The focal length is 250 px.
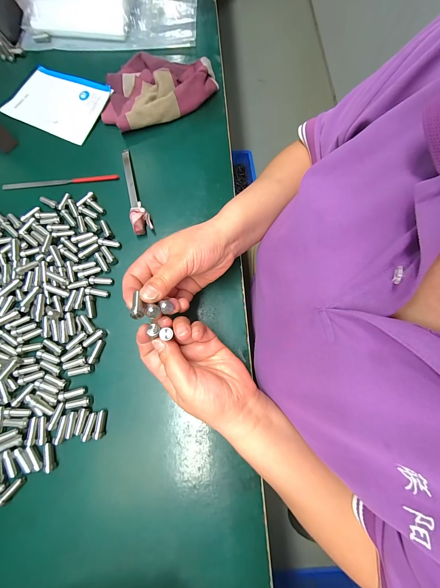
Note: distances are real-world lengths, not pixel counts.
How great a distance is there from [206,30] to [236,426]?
59.9 cm

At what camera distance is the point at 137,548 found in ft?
0.85

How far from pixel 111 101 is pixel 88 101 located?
0.04 meters

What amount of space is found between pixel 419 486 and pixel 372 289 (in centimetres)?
12.1

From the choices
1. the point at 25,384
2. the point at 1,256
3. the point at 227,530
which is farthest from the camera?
the point at 1,256

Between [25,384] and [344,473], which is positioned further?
[25,384]

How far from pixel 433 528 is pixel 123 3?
2.287 feet

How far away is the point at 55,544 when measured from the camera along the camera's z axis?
26.0 centimetres

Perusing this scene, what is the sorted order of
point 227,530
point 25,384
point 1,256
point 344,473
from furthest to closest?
point 1,256 → point 25,384 → point 227,530 → point 344,473

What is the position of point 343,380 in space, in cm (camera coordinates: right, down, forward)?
(9.4, 6.5, 19.4)

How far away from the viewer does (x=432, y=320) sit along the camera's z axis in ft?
0.51

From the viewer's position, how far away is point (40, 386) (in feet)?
0.93

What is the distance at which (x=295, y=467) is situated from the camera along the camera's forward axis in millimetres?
227

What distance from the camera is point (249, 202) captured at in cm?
27.2

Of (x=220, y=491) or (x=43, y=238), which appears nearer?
(x=220, y=491)

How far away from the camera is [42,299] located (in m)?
0.30

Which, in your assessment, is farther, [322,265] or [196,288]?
[196,288]

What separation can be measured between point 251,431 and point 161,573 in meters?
0.17

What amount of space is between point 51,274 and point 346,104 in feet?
1.22

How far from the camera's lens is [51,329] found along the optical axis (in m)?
0.30

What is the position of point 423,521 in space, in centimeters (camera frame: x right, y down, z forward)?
(11.6, 12.9, 14.8)

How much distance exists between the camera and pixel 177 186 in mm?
349

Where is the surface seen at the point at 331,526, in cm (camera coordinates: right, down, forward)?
(9.8, 20.4, 23.0)
